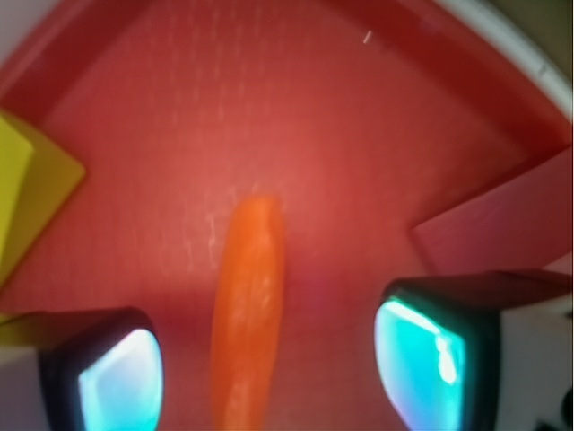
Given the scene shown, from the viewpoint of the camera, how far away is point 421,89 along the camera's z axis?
0.11 m

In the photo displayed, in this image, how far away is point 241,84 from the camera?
104 millimetres

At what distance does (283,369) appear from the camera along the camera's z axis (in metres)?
0.10

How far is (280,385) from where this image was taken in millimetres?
95

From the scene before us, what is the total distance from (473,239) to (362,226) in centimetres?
3.5

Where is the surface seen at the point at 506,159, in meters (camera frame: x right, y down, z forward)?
(0.088, -0.023, 0.106)

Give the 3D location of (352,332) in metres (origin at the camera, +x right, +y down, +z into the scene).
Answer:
(0.027, 0.038, 0.097)

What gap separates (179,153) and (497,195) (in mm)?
105

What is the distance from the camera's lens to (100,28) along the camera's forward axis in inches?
3.90

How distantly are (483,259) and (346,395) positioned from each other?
0.06 meters

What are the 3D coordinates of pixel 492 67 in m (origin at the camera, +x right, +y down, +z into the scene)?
(0.076, -0.053, 0.094)

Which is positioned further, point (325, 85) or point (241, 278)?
point (325, 85)

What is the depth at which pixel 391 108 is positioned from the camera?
10.6 cm

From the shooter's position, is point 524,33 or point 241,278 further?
point 524,33

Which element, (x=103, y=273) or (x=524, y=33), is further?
(x=524, y=33)

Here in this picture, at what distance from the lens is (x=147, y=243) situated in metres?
0.10

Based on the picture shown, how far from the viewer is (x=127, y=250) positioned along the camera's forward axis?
9.7 cm

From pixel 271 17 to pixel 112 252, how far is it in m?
0.10

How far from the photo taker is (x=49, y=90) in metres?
0.10

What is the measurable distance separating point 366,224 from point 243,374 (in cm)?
6.1

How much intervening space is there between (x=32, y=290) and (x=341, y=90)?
0.13 m
